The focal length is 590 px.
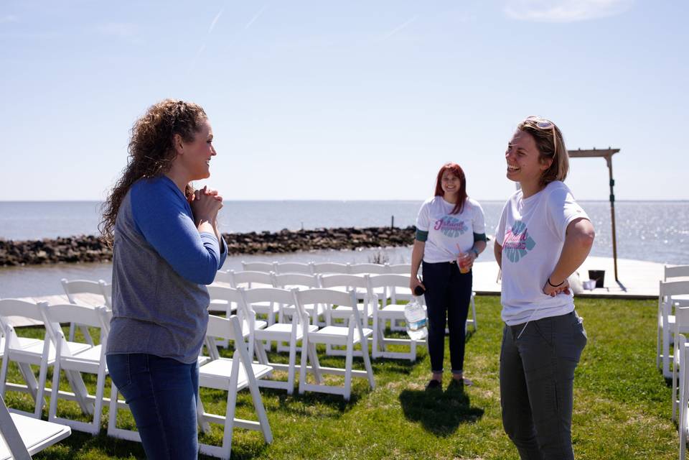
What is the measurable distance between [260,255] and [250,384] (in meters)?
25.9

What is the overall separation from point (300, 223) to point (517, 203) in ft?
247

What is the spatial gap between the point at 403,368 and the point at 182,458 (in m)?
4.12

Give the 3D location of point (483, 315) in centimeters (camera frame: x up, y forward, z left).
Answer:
(-123, 845, -200)

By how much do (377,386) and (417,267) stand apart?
1181 mm

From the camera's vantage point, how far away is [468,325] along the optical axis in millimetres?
7801

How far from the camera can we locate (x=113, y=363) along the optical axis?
79.5 inches

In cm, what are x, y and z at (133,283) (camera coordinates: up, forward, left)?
(-18, 201, 72)

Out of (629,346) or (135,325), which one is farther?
(629,346)

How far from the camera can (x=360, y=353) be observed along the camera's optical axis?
20.6ft

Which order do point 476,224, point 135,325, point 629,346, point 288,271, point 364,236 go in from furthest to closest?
point 364,236, point 288,271, point 629,346, point 476,224, point 135,325

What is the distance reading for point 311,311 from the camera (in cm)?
745

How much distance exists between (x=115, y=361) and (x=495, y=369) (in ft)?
14.6

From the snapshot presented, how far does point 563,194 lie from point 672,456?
2.28 meters

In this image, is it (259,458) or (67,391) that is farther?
(67,391)

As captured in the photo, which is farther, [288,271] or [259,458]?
[288,271]

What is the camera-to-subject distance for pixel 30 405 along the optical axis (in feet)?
16.1

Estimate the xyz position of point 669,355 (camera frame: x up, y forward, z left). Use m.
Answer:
(-1.31, 6.12, -3.39)

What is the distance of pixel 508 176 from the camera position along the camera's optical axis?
2.72 m

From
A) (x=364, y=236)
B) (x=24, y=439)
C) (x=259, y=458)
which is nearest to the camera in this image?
(x=24, y=439)

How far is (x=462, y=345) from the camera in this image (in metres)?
5.30

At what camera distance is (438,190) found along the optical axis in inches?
203

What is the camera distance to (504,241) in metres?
2.84
